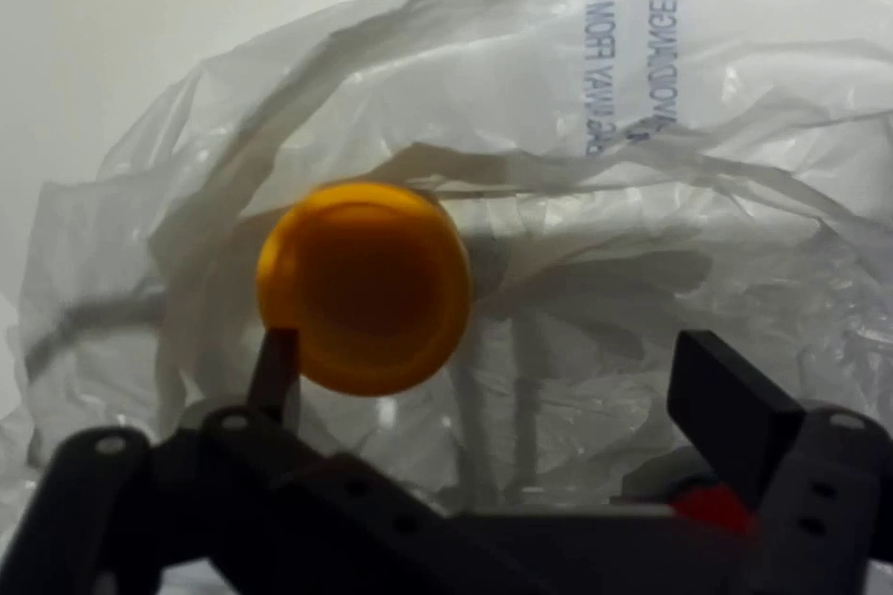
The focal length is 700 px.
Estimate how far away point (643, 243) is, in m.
0.186
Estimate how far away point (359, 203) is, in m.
0.150
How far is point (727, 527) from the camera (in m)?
0.173
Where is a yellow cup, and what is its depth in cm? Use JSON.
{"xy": [365, 287], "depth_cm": 15.8}
